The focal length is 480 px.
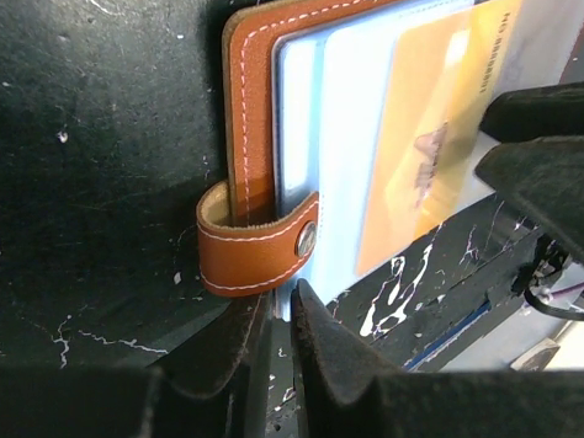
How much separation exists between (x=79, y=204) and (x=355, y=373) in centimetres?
6.3

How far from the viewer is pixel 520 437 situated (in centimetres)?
3.1

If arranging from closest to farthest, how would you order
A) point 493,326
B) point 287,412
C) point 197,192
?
point 197,192 → point 287,412 → point 493,326

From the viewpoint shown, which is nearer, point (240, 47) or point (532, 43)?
point (240, 47)

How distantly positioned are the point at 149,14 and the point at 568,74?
20.3 centimetres

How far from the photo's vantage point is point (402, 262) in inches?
8.57

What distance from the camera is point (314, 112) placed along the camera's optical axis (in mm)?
107

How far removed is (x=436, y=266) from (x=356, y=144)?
0.147 metres

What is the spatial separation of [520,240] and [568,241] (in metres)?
0.201

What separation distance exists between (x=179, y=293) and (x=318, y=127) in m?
0.059

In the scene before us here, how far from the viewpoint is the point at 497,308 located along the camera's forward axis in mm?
394

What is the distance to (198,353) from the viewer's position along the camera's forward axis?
0.086 metres

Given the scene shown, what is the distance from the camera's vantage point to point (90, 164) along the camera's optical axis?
9.3cm

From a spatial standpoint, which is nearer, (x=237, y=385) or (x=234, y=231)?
(x=237, y=385)

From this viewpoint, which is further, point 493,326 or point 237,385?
point 493,326

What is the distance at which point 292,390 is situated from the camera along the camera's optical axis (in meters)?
0.222

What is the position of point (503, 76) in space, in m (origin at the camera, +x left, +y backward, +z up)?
(-0.067, -0.154, 0.045)

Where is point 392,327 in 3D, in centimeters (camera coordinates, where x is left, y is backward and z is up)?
(-5.4, -26.3, -5.9)

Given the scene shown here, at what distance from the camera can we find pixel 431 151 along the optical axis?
151 mm

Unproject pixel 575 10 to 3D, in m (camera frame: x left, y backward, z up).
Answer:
(-0.094, -0.160, 0.069)

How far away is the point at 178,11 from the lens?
8.7cm

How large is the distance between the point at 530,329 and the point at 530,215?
1.736ft

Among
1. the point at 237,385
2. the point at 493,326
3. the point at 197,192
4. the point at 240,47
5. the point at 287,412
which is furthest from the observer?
the point at 493,326
